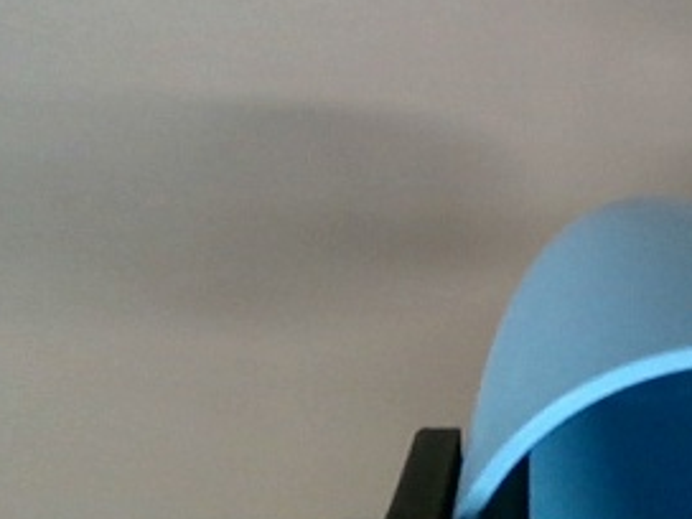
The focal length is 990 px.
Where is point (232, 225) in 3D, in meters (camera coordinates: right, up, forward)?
(-0.037, 0.012, 0.343)

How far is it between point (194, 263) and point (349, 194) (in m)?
0.060

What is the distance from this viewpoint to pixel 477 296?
1.111 feet

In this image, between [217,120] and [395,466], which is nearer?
[217,120]

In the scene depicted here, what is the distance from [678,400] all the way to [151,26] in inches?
7.77

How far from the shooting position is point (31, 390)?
1.259 ft

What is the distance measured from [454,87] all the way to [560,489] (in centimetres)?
14.3

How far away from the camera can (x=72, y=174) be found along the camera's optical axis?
1.134 ft

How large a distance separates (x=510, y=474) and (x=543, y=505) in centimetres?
6.9

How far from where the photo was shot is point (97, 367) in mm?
375

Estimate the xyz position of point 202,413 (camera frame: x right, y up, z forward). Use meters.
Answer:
(-0.050, -0.054, 0.376)

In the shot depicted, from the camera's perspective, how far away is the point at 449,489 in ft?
0.482

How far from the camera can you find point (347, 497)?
1.251 ft

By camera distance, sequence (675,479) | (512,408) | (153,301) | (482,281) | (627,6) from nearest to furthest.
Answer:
(512,408)
(675,479)
(627,6)
(482,281)
(153,301)

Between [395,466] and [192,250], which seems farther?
[395,466]

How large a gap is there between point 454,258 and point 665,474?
0.431 ft

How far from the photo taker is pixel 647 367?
0.123 m

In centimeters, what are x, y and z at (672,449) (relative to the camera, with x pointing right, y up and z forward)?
(7.4, -4.4, 22.1)

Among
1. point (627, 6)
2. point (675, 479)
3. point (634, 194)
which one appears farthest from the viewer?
point (634, 194)

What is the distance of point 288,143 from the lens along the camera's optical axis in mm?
328

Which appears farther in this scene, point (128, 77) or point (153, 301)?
point (153, 301)

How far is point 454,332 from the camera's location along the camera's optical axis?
34.6cm

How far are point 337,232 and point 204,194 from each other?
45 mm
